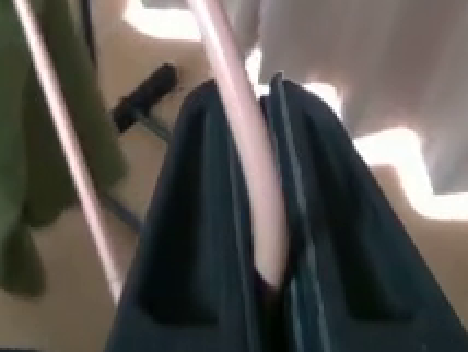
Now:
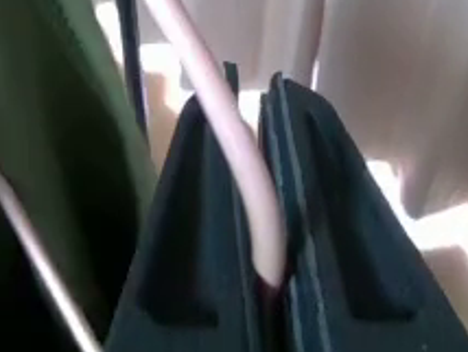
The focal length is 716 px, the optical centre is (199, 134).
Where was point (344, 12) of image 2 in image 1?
out of view
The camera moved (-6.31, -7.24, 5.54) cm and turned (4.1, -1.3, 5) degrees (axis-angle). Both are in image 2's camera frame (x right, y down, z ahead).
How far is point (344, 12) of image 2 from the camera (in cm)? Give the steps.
Match in image 1: out of view, so can't triangulate
Depth by eye ≈ 94.3 cm
